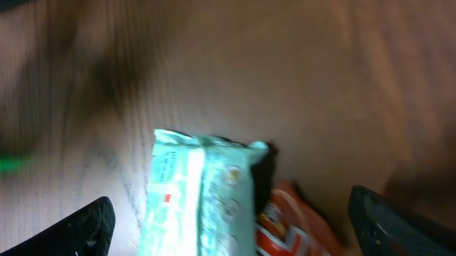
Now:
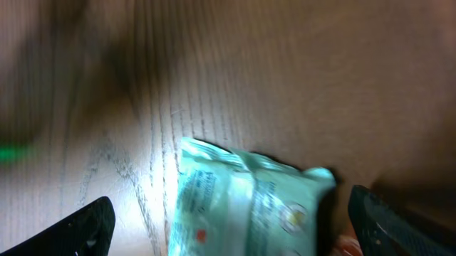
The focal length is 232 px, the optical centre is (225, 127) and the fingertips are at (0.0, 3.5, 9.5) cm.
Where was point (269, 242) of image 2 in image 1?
[215, 195]
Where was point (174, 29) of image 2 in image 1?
[146, 46]
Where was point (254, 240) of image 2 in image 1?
[205, 194]
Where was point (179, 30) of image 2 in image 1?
[150, 47]
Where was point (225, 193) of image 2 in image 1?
[185, 165]
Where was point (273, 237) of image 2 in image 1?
[217, 190]
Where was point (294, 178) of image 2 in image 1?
[235, 149]
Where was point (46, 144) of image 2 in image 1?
[47, 149]
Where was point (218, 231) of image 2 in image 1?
[180, 193]
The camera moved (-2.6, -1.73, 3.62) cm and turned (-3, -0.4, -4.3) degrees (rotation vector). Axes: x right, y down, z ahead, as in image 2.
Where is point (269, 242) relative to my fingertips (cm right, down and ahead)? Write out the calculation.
Same point in image 1: (215, 195)
Lens distortion: small
With the camera's turn undone = (215, 195) rotated by (3, 0.4, 4.3) degrees = (212, 181)
Shift in y = 181 - 242 = -61 px
Pixels from centre = 181 - 127 = 54 px
Depth = (focal length · move down - pixels from centre · move ahead) / shift = (232 · (-1.73) - 54 · 3.62) / (-61) = (-401.36 - 195.48) / (-61) = -596.84 / (-61) = 9.8 cm
Right of the camera = (x - centre x) · depth / focal length = (269 - 225) · 9.8 / 232 = 1.9 cm
Down from the camera = (y - centre y) · depth / focal length = (242 - 127) · 9.8 / 232 = 4.9 cm
From the fingertips = (right, down, depth) - fingertips = (1.9, 4.9, 9.8) - (0.0, 3.5, 9.5) = (1.9, 1.4, 0.3) cm
Between the fingers? maybe
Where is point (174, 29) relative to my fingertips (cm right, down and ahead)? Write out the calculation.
Same point in image 1: (146, 46)
Lens distortion: small
With the camera's turn undone = (146, 46) rotated by (3, 0.4, 4.3) degrees = (153, 27)
Shift in x = 153 - 174 = -21 px
Pixels from centre = 153 - 225 = -72 px
Depth = (focal length · move right - pixels from centre · move ahead) / shift = (232 · (-2.6) - (-72) · 3.62) / (-21) = (-603.2 - (-260.64)) / (-21) = -342.56 / (-21) = 16.3 cm
Right of the camera = (x - centre x) · depth / focal length = (174 - 225) · 16.3 / 232 = -3.6 cm
Down from the camera = (y - centre y) · depth / focal length = (29 - 127) · 16.3 / 232 = -6.9 cm
From the fingertips = (right, down, depth) - fingertips = (-3.6, -6.9, 16.3) - (0.0, 3.5, 9.5) = (-3.6, -10.4, 6.8) cm
Between the fingers? no
